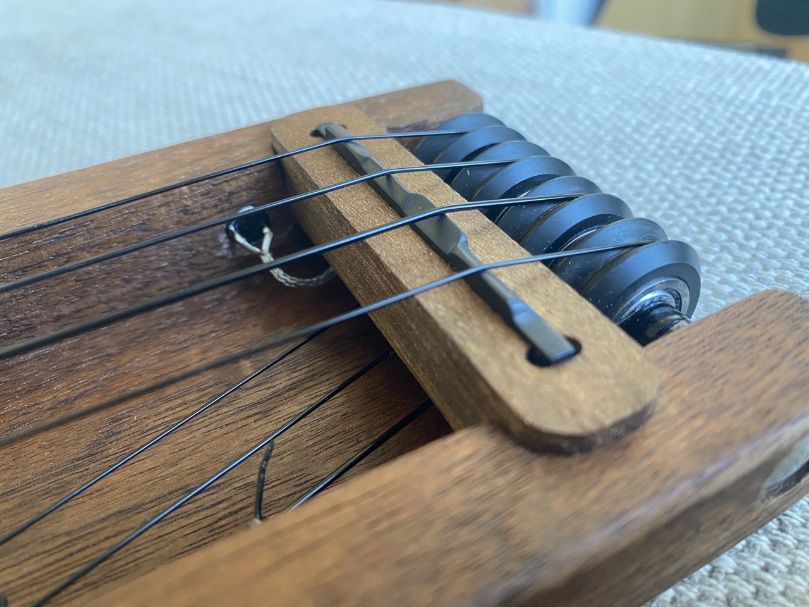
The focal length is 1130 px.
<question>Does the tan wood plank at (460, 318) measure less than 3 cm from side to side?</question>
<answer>Yes</answer>
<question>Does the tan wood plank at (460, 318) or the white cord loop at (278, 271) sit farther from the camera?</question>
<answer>The white cord loop</answer>
